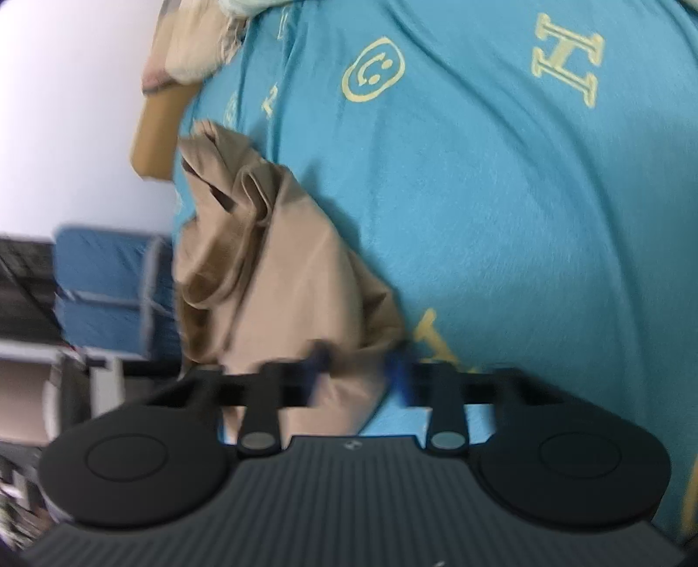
- how about the point at <520, 290>, is it farther than 8.5 cm from the camera
(Y/N)
- Y.
- Would the point at <147, 57> be farther from the viewpoint than the point at <425, 103>? (Y/N)
- Y.
- How much farther off is the point at <152, 327> than the point at <624, 346>? No need to be exact. Reply in plain English.
- I'd say 90 cm.
- Tell me the distance between the camera and the point at <102, 259>. No need to be exact. Reply in plain English.
- 111 cm from the camera.
- Checking: how far is the point at <558, 182> from my camera right now? No need to be exact. Reply in plain English.
- Around 12 cm.
